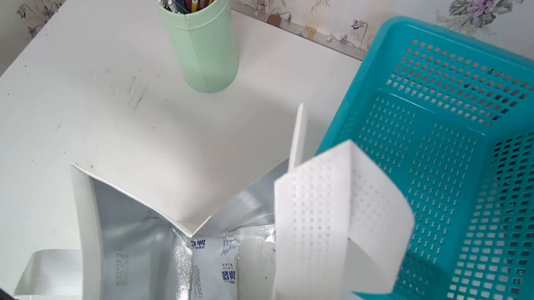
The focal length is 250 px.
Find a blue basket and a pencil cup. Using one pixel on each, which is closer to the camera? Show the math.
Blue basket: pixel (470, 123), depth ≈ 40.9 cm
Pencil cup: pixel (200, 31), depth ≈ 35.1 cm
Comparison: 35.1 < 40.9
Answer: pencil cup
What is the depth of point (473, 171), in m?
0.40
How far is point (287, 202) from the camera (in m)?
0.10
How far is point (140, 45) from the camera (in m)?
0.52
